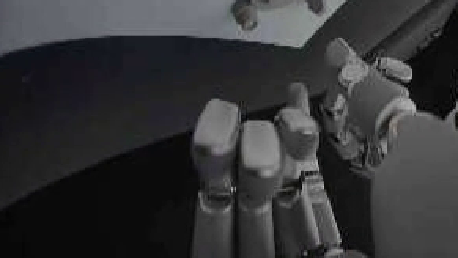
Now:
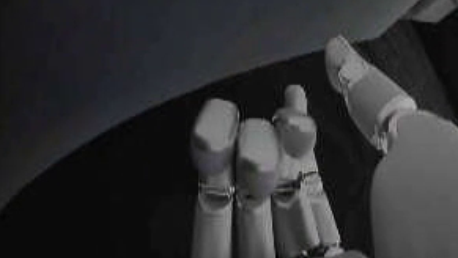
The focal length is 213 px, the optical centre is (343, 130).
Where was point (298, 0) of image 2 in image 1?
[192, 71]
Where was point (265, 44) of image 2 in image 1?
[164, 117]
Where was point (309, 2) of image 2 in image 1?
[209, 71]
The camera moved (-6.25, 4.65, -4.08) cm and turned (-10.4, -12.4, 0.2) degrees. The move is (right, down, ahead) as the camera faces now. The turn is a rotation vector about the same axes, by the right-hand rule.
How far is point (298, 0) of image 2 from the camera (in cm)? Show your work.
Same point in image 1: (192, 71)
Lens distortion: too large to triangulate
Depth by eye ≈ 25.6 cm
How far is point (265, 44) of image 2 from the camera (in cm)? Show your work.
Same point in image 1: (164, 117)
Lens distortion: too large to triangulate
Depth by eye ≈ 29.6 cm
